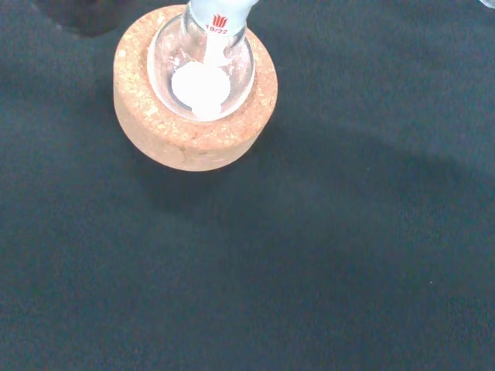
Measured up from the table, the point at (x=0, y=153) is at 0 mm.
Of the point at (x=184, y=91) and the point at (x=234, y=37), the point at (x=184, y=91) is lower.
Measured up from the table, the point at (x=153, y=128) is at 28 mm.
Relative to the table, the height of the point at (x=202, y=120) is 31 mm.
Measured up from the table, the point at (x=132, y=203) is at 0 mm.
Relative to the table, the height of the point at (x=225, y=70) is 46 mm.
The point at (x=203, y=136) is 29 mm above the table.
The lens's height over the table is 222 mm.
